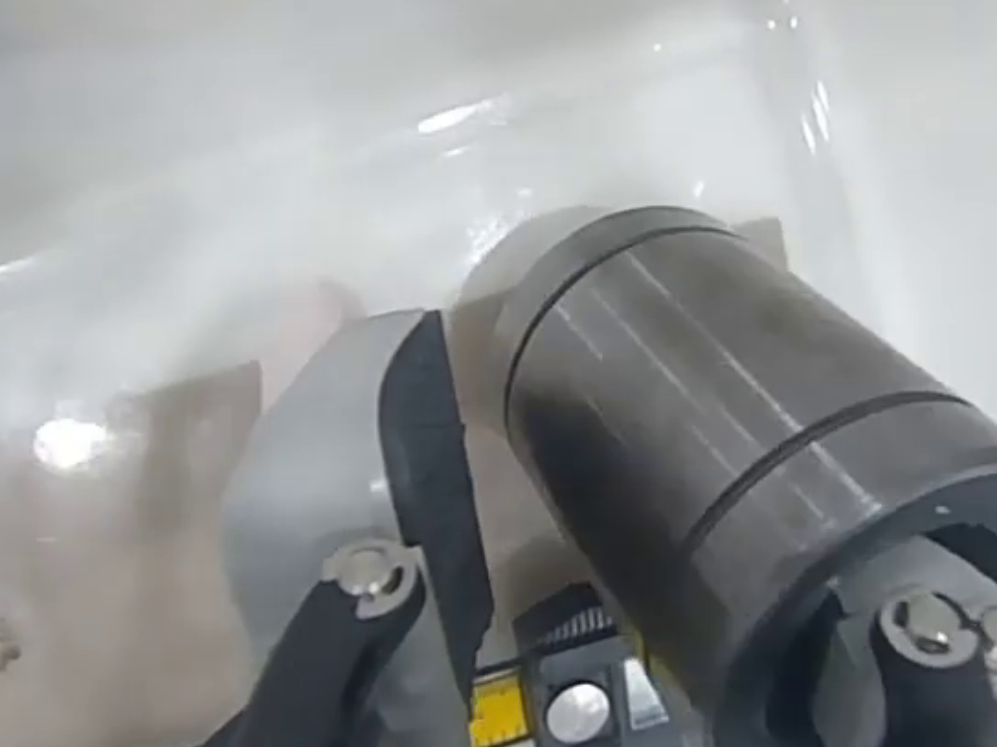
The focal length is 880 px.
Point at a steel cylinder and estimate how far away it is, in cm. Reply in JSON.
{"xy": [704, 423], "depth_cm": 10.6}
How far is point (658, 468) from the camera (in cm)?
10.7
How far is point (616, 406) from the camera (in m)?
0.115
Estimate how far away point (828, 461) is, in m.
0.097
